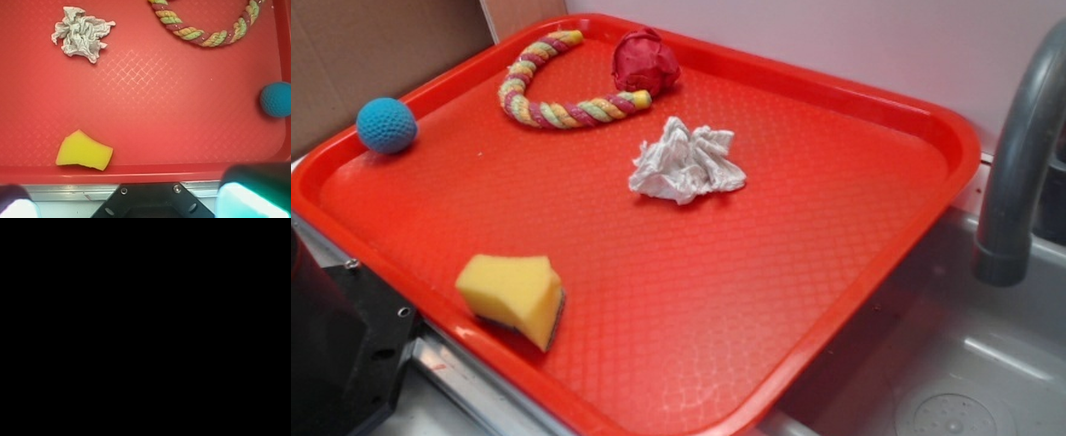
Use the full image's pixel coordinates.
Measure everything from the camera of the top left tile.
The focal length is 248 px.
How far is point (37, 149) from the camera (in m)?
0.284
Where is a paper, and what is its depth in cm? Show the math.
Position in the image: (81, 33)
Edge pixels: (72, 55), (88, 15)
Size in the image = √((88 - 72)² + (55 - 15)²) = 43 px
Real size ≈ 5.0 cm
Distance = focal length · real size / size in the image = 248 · 5.0 / 43 = 28.8 cm
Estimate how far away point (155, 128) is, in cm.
29.1
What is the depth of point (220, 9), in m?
0.310
